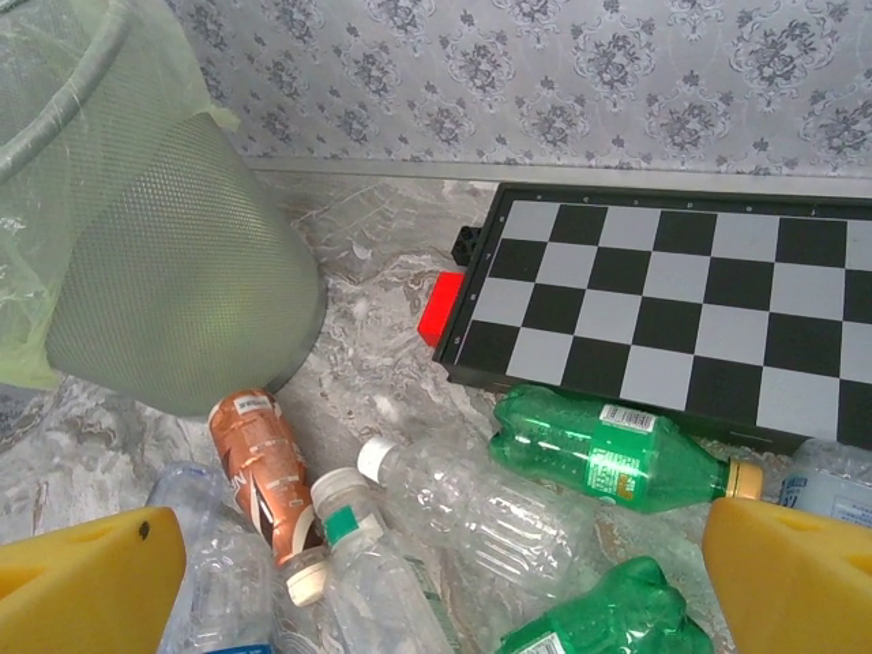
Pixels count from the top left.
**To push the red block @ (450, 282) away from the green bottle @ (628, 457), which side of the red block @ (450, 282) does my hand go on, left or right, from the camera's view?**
Right

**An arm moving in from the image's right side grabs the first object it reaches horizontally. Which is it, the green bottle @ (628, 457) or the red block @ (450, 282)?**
The green bottle

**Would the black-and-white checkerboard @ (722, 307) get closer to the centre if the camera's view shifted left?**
No

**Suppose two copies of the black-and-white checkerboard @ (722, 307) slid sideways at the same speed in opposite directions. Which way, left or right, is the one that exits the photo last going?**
Left

